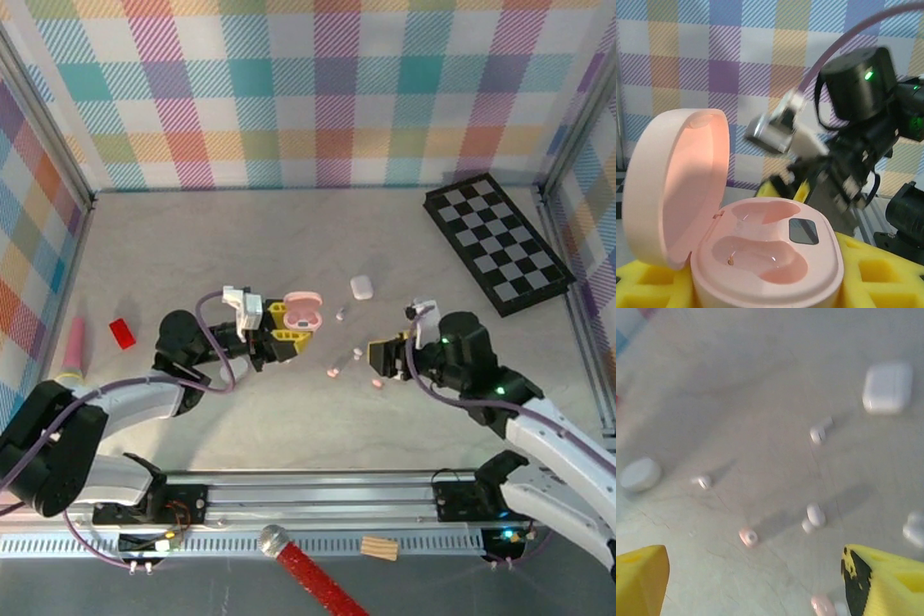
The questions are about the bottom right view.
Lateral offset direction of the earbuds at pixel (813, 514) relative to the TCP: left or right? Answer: Right
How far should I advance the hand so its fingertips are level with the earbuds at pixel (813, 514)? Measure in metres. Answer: Roughly 0.122 metres
